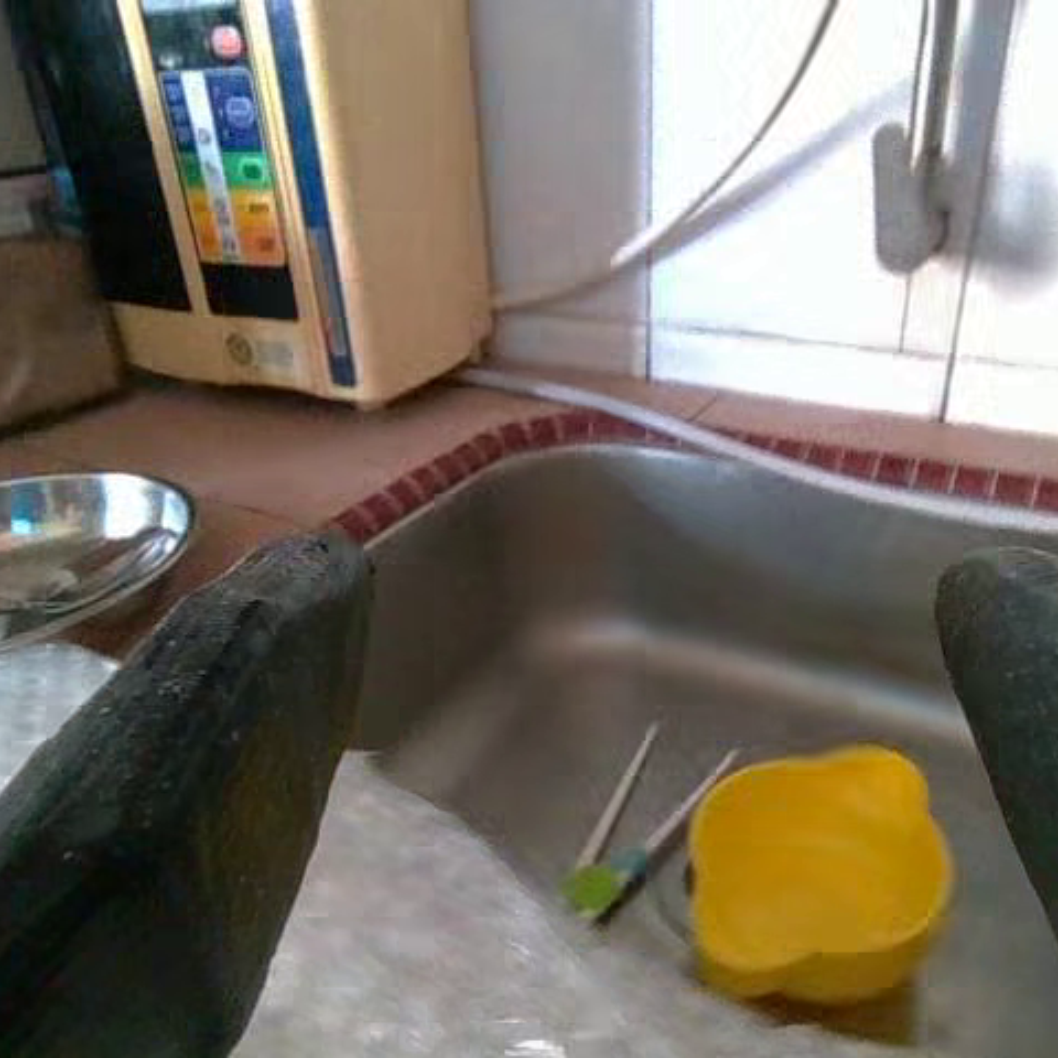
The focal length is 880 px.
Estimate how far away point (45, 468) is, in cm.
50.9
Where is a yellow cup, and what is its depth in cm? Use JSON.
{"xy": [818, 871], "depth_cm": 40.8}
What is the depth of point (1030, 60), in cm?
44.2
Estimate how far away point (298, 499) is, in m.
0.462
